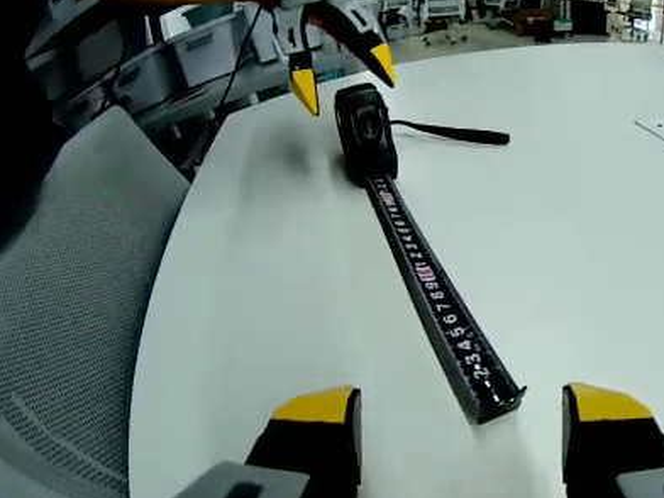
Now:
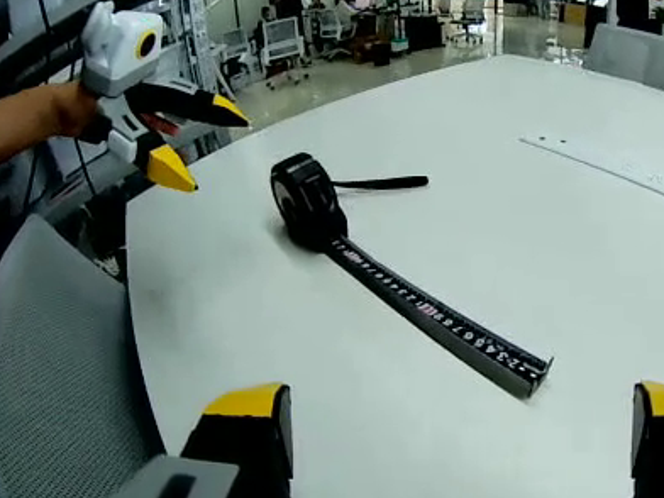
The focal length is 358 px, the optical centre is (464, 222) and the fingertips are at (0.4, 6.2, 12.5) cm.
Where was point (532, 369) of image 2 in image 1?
[498, 391]
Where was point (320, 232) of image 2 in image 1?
[364, 167]
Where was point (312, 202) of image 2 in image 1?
[359, 133]
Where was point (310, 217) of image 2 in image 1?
[356, 149]
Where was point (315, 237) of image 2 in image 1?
[358, 171]
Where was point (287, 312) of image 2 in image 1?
[301, 237]
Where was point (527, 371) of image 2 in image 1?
[491, 391]
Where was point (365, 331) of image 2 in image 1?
[356, 276]
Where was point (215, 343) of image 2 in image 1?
[234, 254]
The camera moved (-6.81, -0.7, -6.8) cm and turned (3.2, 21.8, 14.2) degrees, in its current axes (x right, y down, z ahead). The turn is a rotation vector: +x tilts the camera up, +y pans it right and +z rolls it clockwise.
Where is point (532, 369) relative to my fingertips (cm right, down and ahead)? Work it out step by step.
Same point in image 1: (498, 391)
Lens distortion: large, but it has little effect on this depth
With the camera's turn undone = (498, 391) rotated by (-3.2, -21.8, -14.2) degrees = (405, 422)
Shift in x = 405 - 532 = -127 px
Pixels from centre = 405 - 464 = -59 px
Depth = (focal length * move right - pixels from centre * move ahead) / shift = (358 * (-6.81) - (-59) * (-6.8)) / (-127) = (-2437.98 - 401.2) / (-127) = -2839.18 / (-127) = 22.4 cm
Right of the camera ≈ 4.5 cm
Down from the camera ≈ 9.9 cm
Offset = (right, down, depth) - fingertips = (4.5, 9.9, 22.4) - (0.4, 6.2, 12.5) = (4.1, 3.7, 9.9) cm
If I closed now, would that point be between the fingertips? no
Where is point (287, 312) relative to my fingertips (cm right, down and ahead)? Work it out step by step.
Same point in image 1: (301, 237)
Lens distortion: large, but it has little effect on this depth
With the camera's turn undone = (301, 237) rotated by (-3.2, -21.8, -14.2) degrees = (105, 338)
Shift in x = 105 - 287 = -182 px
Pixels from centre = 105 - 464 = -359 px
Depth = (focal length * move right - pixels from centre * move ahead) / shift = (358 * (-6.81) - (-359) * (-6.8)) / (-182) = (-2437.98 - 2441.2) / (-182) = -4879.18 / (-182) = 26.8 cm
Right of the camera ≈ -14.9 cm
Down from the camera ≈ 7.6 cm
Offset = (right, down, depth) - fingertips = (-14.9, 7.6, 26.8) - (0.4, 6.2, 12.5) = (-15.3, 1.4, 14.3) cm
If I closed now, would that point be between the fingertips? no
